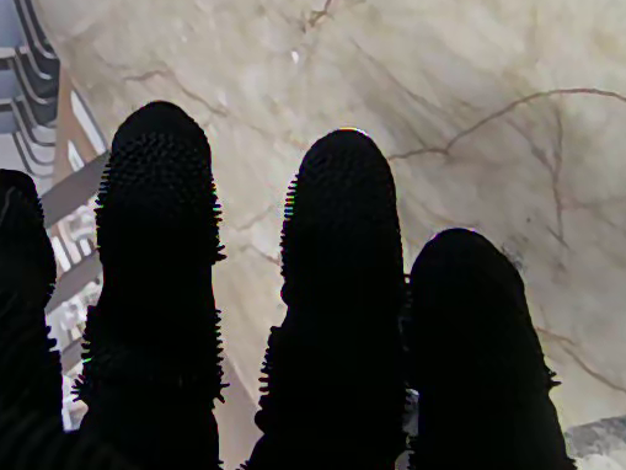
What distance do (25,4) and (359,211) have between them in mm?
912

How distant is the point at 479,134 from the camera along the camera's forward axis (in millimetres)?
211

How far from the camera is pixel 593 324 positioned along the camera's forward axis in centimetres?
20.5

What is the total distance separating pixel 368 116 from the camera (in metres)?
0.26

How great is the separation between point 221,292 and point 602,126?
0.38 m

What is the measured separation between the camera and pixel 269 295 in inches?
17.03

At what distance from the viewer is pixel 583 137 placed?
0.595ft

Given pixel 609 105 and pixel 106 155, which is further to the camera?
pixel 106 155

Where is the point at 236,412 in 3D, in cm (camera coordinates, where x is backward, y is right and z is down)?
(-56.9, -6.5, 14.6)

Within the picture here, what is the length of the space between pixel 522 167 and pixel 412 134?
1.79 inches

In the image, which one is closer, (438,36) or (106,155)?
(438,36)

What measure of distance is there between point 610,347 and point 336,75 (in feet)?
0.41

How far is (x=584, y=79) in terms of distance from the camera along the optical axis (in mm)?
174

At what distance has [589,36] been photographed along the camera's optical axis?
0.17 metres

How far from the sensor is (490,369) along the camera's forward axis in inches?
4.38

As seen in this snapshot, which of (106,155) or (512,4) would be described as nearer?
(512,4)

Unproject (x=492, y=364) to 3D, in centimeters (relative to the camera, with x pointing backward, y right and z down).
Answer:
(-11.2, 2.5, 1.9)

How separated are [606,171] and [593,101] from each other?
0.057 ft

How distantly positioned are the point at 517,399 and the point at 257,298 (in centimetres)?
35.1

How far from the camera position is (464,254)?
12.2 centimetres

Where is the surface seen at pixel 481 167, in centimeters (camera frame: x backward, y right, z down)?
(-21.6, 4.7, -2.0)

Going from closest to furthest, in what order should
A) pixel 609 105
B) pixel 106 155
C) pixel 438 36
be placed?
1. pixel 609 105
2. pixel 438 36
3. pixel 106 155

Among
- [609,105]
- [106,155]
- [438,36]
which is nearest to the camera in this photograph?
[609,105]
